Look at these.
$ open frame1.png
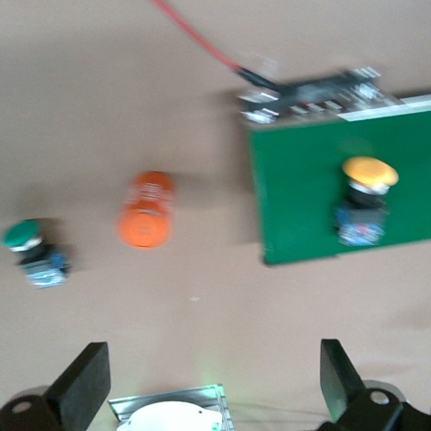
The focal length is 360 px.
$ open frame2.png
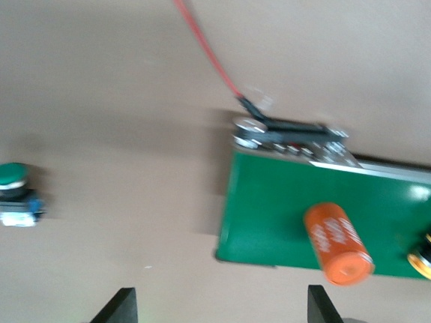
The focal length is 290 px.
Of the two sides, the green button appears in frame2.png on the left.
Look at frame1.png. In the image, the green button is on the left.
